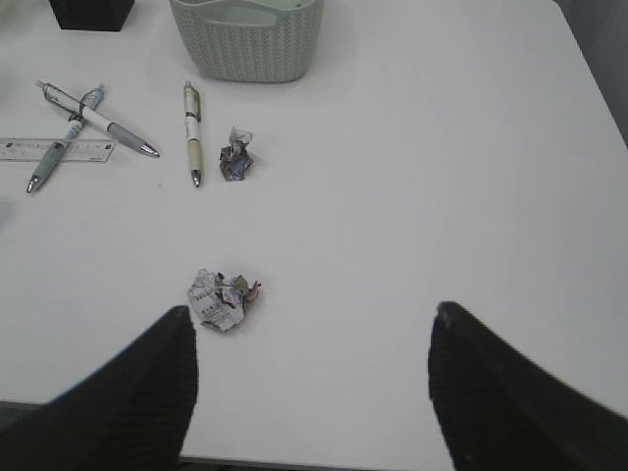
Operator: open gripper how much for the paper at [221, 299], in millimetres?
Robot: 45 mm or so.
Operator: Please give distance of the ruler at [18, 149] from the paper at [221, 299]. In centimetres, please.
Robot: roughly 26.9 cm
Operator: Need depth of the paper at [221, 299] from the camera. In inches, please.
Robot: Estimated at 13.4 in.
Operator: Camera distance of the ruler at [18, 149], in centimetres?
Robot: The camera is 45.5 cm from the ruler at [18, 149].
